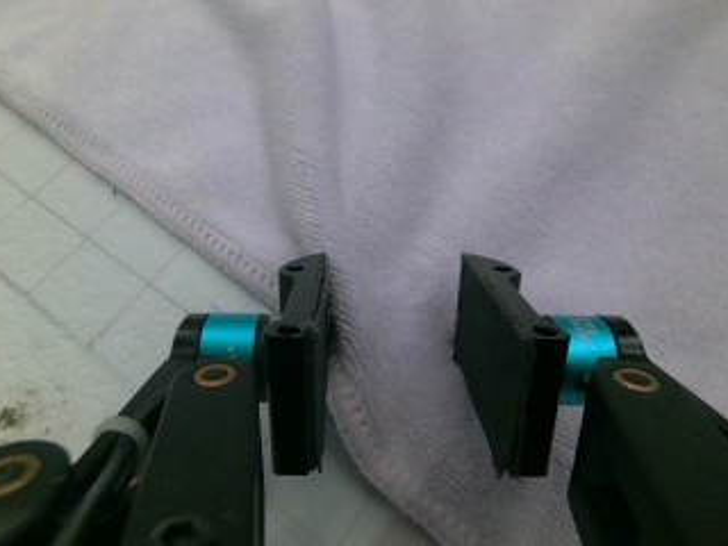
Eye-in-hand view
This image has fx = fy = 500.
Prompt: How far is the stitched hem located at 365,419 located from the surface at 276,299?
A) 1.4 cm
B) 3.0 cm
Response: B

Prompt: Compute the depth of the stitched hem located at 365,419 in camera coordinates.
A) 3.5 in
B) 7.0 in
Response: A

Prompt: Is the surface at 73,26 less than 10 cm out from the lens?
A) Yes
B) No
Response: B

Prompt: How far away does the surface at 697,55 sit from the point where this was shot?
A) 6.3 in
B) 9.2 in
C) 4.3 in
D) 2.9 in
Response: A

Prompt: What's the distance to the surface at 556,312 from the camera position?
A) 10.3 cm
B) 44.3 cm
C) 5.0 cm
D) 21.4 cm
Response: A

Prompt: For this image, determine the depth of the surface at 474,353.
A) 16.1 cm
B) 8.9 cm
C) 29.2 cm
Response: B

